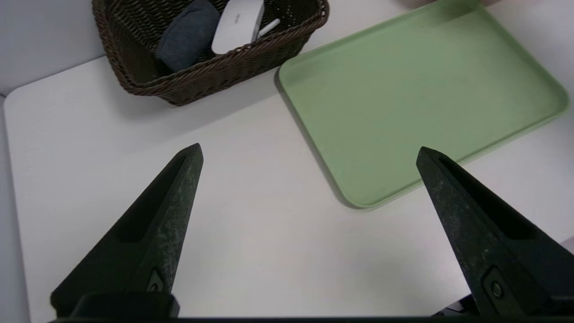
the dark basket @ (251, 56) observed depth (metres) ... 0.388
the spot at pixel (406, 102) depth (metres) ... 0.445
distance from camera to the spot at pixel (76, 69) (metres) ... 0.500
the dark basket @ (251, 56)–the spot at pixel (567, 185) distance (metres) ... 0.463
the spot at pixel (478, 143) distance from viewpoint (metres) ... 0.417
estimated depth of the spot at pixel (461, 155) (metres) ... 0.412
